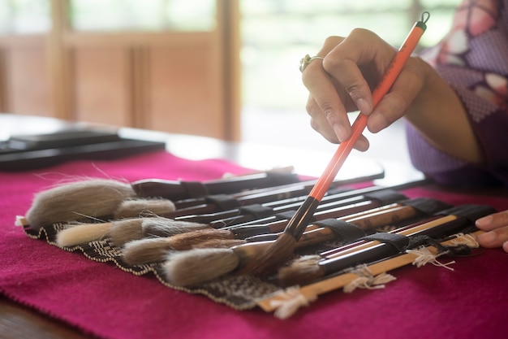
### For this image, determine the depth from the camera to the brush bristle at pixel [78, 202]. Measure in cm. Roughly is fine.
85 cm.

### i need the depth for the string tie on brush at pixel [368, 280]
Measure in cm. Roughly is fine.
71 cm.

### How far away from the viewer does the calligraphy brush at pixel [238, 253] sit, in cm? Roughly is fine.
71 cm.

